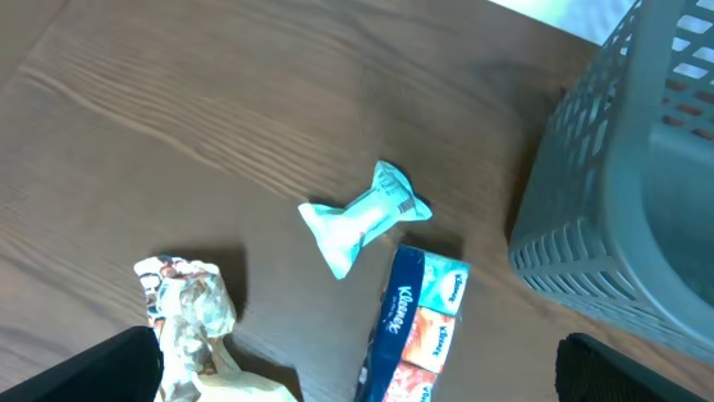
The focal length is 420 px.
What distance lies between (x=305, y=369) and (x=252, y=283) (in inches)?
4.17

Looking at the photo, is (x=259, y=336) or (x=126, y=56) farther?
(x=126, y=56)

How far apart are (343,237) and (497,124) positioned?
23.7 cm

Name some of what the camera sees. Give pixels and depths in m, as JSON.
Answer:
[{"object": "tissue multipack", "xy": [413, 347], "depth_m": 0.379}]

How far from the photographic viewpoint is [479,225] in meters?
0.472

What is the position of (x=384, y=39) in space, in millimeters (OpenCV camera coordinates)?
(35, -205, 528)

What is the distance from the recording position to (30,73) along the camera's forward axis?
50.4cm

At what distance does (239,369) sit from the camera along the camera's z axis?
0.420 meters

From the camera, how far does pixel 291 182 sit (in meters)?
0.479

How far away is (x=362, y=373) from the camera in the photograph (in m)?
0.404

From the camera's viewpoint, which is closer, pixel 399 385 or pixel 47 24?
pixel 399 385

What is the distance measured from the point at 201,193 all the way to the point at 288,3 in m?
0.271

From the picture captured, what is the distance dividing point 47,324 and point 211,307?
199 mm

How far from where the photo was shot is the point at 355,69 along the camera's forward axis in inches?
20.33

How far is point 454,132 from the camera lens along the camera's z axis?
0.500m

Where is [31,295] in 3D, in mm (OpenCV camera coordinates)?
(-349, 101, 441)

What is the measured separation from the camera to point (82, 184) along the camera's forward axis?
1.548 feet
